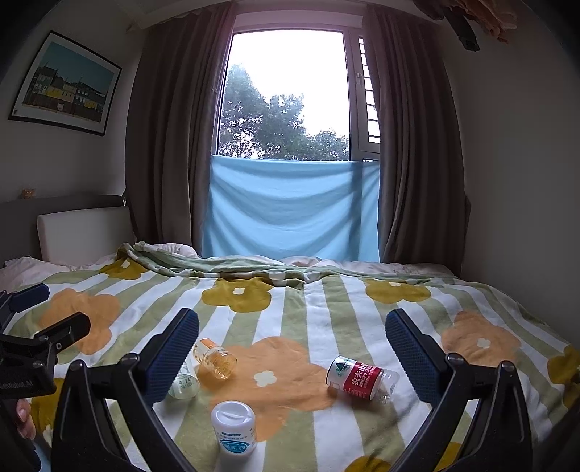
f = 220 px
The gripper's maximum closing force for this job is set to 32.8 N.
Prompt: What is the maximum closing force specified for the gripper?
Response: The maximum closing force specified for the gripper is 32.8 N.

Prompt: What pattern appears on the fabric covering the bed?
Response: Stripes and large flowers

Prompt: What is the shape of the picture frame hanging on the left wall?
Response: The picture frame is rectangular.

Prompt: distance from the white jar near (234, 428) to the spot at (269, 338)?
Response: 314 mm.

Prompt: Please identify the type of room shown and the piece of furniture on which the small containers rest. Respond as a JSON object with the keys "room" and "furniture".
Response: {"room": "bedroom", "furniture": "bed"}

